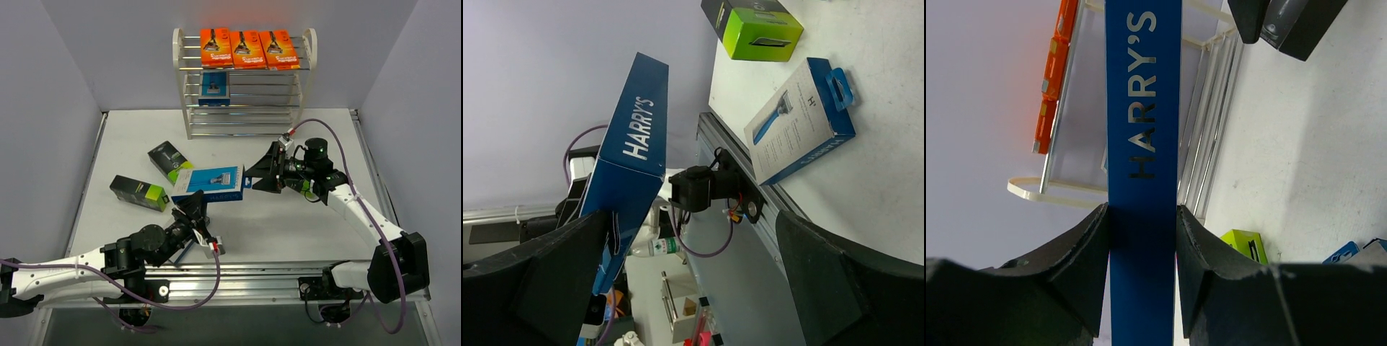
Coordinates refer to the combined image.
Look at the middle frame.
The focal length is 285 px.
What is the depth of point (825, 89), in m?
0.341
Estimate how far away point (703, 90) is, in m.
0.795
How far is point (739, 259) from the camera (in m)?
0.663
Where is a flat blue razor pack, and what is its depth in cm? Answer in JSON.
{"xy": [801, 119], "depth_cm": 37.0}
